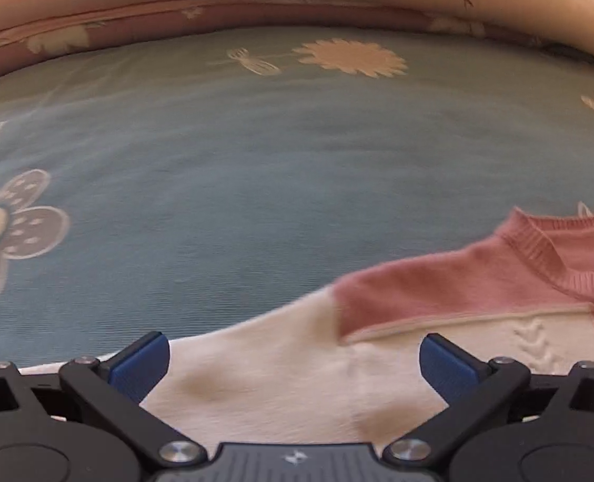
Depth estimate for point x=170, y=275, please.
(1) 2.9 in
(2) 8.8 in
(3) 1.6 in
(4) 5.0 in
2
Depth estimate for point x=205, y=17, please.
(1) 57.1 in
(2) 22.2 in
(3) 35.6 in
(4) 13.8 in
2
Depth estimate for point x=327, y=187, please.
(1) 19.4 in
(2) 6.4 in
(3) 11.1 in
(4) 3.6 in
3
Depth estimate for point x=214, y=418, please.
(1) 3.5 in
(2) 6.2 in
2
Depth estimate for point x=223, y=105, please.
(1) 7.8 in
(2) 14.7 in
2
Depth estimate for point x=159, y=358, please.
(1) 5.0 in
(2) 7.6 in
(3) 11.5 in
1
